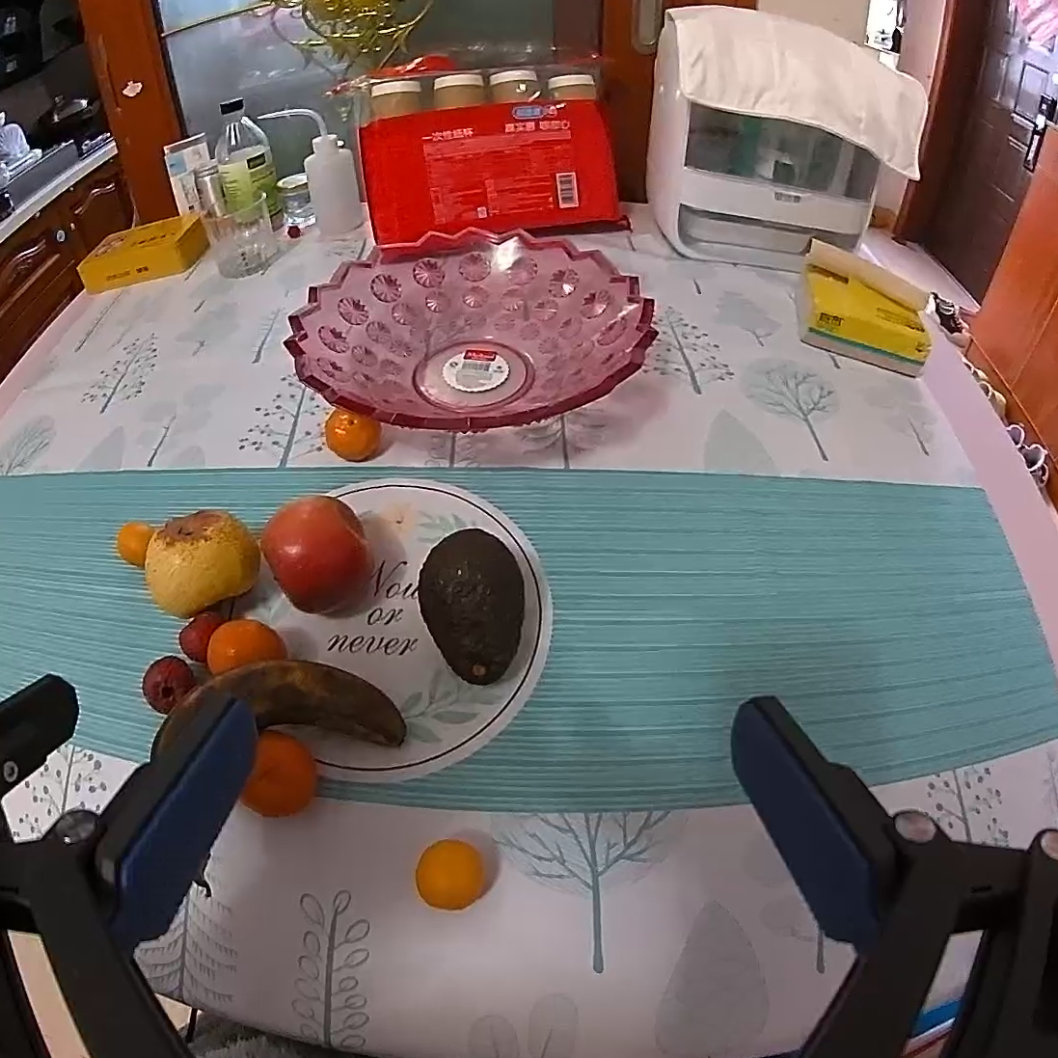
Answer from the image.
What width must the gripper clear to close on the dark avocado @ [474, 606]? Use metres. about 0.056 metres
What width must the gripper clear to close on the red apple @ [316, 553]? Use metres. about 0.057 metres
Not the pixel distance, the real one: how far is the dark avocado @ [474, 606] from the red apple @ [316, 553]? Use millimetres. about 90 millimetres
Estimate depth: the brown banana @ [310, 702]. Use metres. about 0.273 metres
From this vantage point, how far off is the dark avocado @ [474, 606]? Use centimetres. about 29.5 centimetres
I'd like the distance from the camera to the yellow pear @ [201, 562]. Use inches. about 11.9 inches
